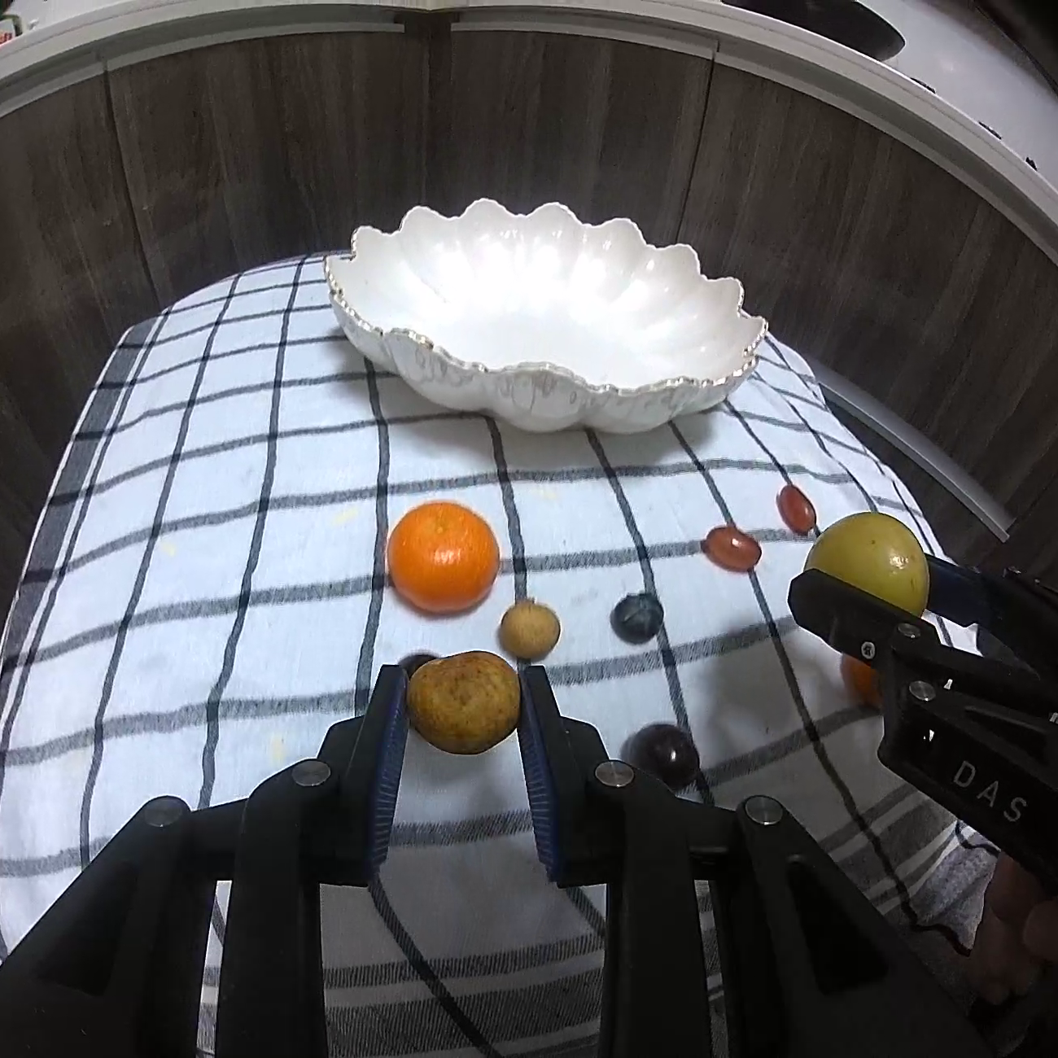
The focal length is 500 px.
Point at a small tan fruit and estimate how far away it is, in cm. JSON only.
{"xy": [528, 629], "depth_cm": 18.5}
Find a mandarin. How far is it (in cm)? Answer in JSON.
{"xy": [443, 556], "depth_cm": 18.7}
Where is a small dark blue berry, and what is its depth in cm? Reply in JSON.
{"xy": [636, 615], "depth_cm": 19.4}
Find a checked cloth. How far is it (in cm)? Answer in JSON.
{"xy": [207, 570], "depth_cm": 21.5}
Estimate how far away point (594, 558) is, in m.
0.227
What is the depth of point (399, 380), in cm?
30.3
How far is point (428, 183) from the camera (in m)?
0.605
